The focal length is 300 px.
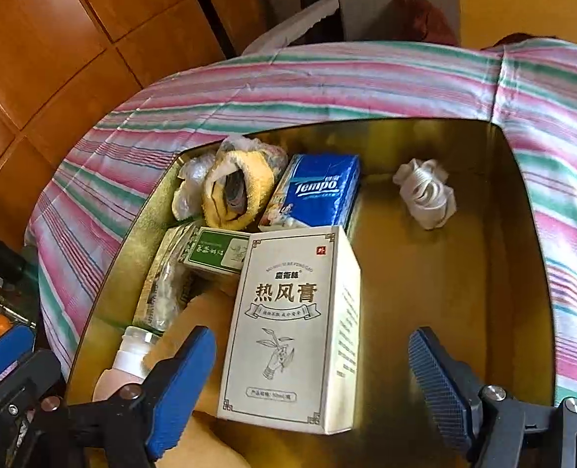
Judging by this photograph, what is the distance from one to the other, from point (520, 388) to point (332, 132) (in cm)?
20.8

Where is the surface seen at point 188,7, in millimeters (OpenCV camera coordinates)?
(-383, -836, 844)

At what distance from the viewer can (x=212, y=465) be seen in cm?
11.4

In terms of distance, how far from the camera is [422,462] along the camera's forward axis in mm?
116

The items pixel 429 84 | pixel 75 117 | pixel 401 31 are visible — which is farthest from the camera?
pixel 75 117

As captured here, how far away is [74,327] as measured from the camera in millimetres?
266

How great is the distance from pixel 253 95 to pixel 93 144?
46.8 cm

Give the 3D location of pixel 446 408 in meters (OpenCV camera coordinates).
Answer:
(0.046, 0.051, 0.070)

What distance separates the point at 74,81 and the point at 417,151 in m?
0.939

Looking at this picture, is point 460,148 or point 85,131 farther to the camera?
point 85,131

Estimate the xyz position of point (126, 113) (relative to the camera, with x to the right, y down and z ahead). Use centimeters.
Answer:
(-39.6, -29.5, 62.2)

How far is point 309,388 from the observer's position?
109mm

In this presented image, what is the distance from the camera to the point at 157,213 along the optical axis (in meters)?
0.255

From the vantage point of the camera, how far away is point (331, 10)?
0.736m

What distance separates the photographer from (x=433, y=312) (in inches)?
6.41

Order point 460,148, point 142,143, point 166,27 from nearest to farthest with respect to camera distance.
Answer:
1. point 460,148
2. point 142,143
3. point 166,27

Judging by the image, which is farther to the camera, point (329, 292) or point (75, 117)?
point (75, 117)

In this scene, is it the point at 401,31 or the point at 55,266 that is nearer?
the point at 55,266

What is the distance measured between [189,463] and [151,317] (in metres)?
0.108

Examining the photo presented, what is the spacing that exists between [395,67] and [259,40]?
0.449 m

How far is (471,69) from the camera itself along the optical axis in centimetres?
28.3

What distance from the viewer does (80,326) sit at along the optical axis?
0.860 feet

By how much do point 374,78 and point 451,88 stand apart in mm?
95
